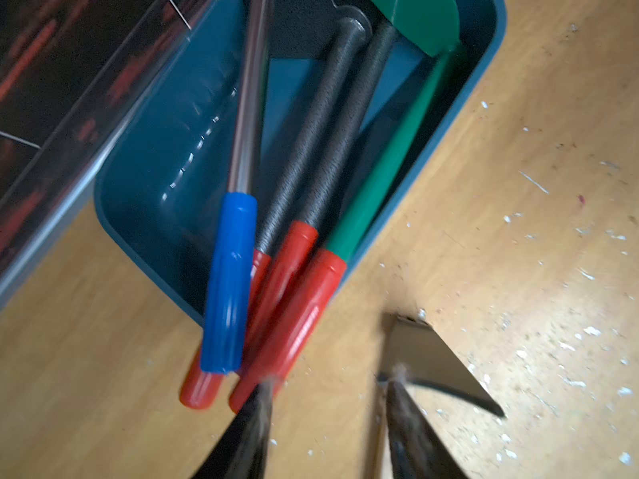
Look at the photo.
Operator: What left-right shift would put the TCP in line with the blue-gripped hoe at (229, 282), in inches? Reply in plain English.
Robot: Probably 2.3 inches left.
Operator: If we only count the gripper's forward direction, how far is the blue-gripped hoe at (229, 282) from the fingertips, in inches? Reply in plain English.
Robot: I'd say 3.3 inches.
